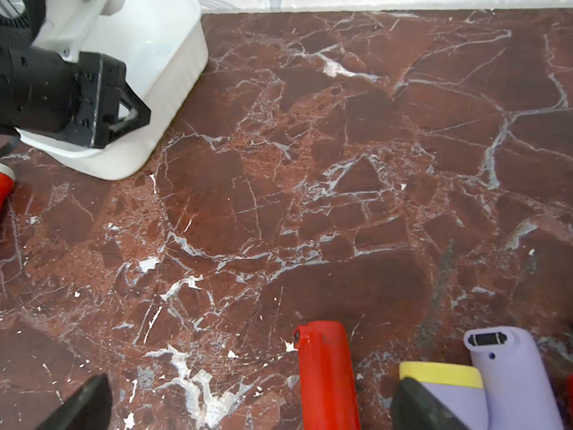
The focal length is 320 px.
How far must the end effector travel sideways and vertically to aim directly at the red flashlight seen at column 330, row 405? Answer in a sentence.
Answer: Jog 5.1 cm to the right and 11.0 cm down.
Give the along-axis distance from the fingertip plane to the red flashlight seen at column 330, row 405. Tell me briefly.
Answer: Approx. 6.9 cm.
